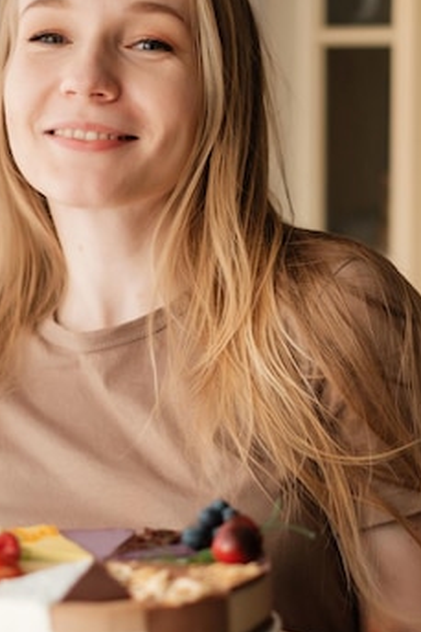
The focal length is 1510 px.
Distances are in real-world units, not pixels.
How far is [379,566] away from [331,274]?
0.87 feet

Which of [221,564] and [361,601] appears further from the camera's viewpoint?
[361,601]

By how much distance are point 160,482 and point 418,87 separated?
1386 mm

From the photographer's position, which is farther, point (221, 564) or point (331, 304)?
point (331, 304)

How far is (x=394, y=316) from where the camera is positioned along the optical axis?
4.43ft

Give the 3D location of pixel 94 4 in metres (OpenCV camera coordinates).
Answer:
(-0.10, -0.27, 1.34)

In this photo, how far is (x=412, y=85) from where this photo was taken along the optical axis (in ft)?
8.26

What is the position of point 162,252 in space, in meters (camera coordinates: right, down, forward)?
(-0.04, -0.06, 1.40)

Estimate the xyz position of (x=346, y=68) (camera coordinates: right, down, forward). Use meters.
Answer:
(0.23, -0.41, 2.57)

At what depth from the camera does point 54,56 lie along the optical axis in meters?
1.35

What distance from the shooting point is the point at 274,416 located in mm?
1310

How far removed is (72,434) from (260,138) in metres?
0.35

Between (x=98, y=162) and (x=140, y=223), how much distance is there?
10 cm

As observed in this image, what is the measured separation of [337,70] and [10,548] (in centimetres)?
161

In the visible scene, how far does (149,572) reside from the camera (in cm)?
109

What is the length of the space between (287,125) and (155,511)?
1.42 metres

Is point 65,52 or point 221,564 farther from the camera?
point 65,52

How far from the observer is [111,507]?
4.25 ft

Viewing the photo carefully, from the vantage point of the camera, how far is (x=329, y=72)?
8.44 ft

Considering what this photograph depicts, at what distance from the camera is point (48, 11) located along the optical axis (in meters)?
1.36

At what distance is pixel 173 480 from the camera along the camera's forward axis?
4.27ft
